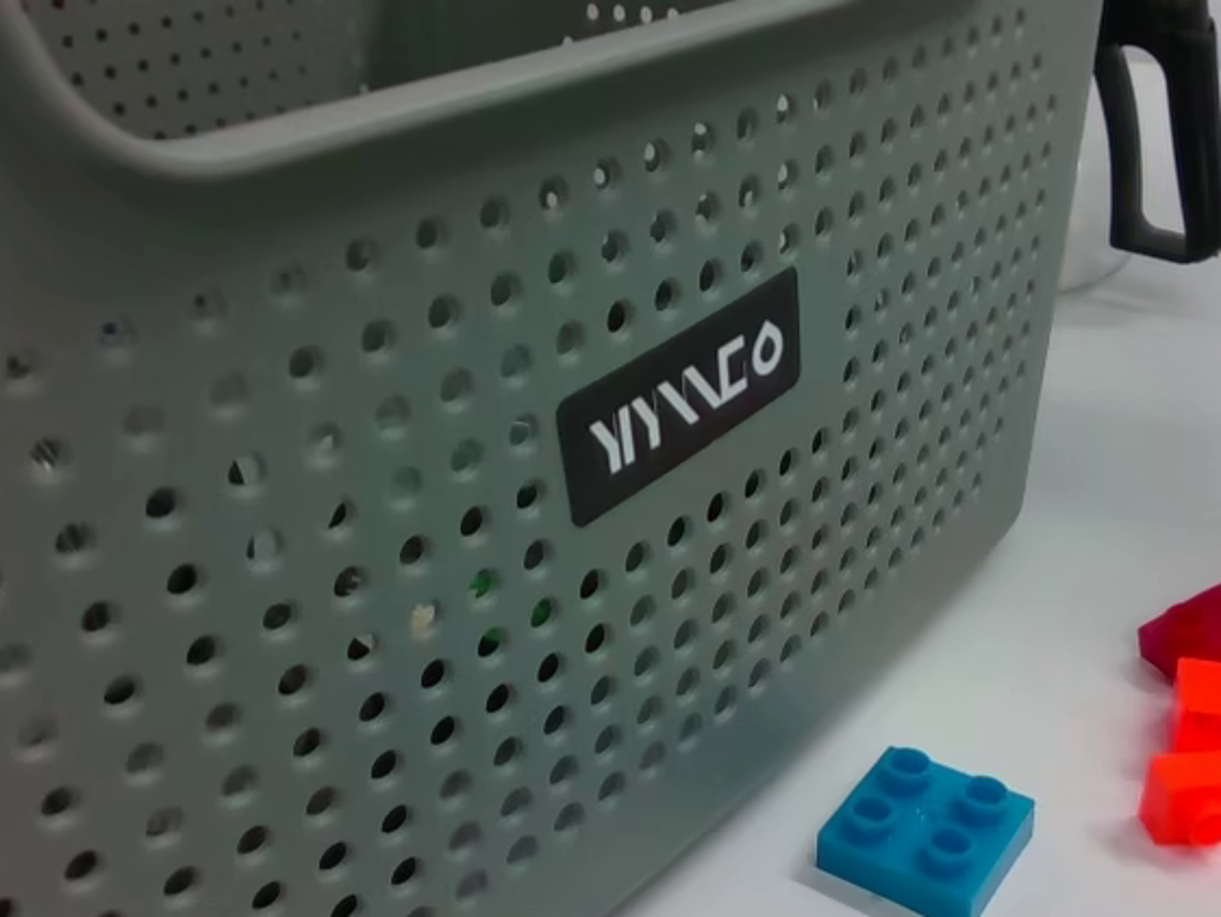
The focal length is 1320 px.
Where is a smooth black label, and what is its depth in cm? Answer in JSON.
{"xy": [644, 418], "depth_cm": 20.1}
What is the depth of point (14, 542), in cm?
13.7
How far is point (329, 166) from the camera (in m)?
0.144
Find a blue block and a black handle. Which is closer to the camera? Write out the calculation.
Blue block: pixel (928, 835), depth ~ 25.2 cm
Black handle: pixel (1180, 44), depth ~ 44.4 cm
Depths: 25.2 < 44.4
Answer: blue block
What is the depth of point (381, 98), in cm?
14.9
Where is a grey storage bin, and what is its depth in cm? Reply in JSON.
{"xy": [331, 707], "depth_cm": 17.6}
